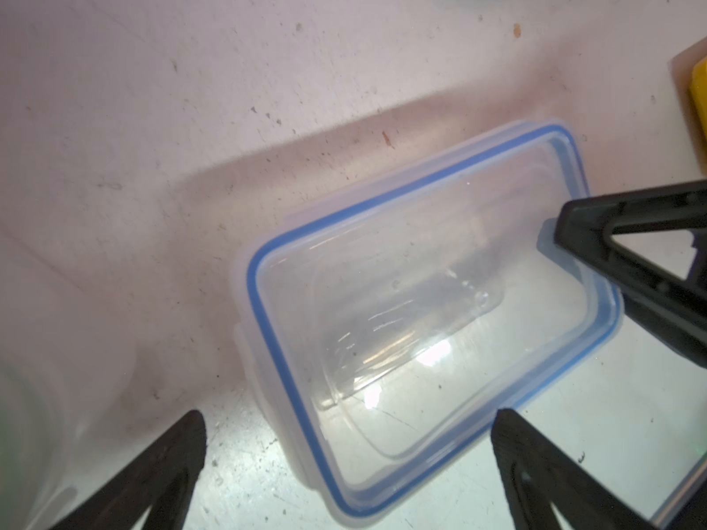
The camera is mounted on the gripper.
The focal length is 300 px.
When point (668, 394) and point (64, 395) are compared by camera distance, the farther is point (668, 394).
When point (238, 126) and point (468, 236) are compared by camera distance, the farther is point (468, 236).
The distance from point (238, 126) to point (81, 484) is 14 centimetres.
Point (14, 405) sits 10 centimetres from the camera.
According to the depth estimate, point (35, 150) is 10 centimetres from the camera.
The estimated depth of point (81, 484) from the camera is 11 centimetres.
